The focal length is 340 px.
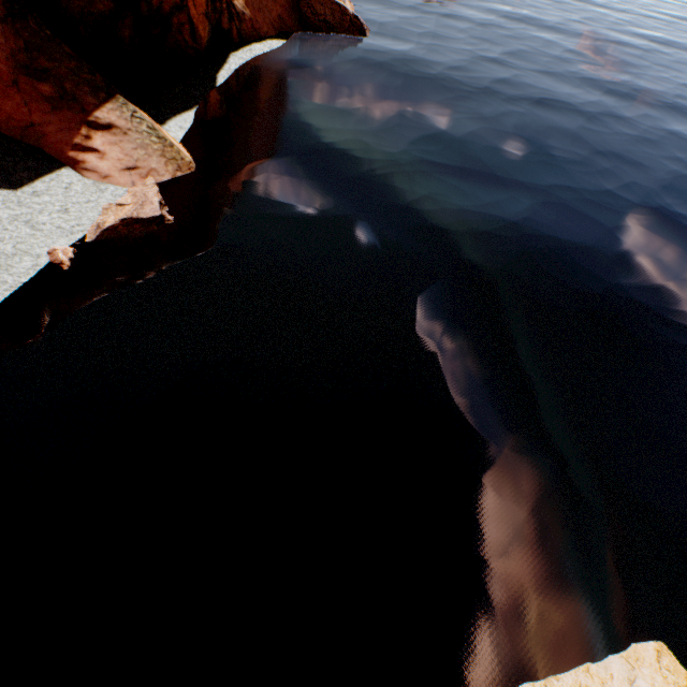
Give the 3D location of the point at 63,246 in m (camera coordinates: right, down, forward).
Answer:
(-7.96, -2.76, 9.77)

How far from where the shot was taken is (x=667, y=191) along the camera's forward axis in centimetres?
1755

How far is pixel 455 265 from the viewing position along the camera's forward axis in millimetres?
11758

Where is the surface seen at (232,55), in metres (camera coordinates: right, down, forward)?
(-6.34, -16.45, 19.61)

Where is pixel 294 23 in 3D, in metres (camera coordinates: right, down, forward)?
(-3.42, -22.45, 24.06)

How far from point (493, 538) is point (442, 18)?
44.4 m

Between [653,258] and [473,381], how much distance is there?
1097 centimetres

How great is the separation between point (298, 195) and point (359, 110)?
29.2 ft

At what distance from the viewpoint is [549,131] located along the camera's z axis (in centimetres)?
2011

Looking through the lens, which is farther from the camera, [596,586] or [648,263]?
[648,263]

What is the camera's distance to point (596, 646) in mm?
6145

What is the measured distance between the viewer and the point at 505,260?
12.3 m

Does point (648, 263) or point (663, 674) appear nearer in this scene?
point (663, 674)

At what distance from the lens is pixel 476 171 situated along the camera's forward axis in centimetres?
1596

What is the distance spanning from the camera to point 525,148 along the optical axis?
18188 mm

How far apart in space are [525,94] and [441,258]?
65.8 feet

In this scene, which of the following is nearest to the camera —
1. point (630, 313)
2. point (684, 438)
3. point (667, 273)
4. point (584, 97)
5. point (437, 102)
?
point (684, 438)

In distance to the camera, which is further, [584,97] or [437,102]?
[584,97]

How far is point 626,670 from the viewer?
5.89 m

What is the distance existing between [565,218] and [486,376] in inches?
388

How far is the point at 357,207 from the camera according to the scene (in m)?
13.0

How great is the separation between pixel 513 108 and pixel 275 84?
1461 cm

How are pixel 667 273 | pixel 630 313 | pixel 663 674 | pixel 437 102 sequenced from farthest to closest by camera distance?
pixel 437 102 → pixel 667 273 → pixel 630 313 → pixel 663 674
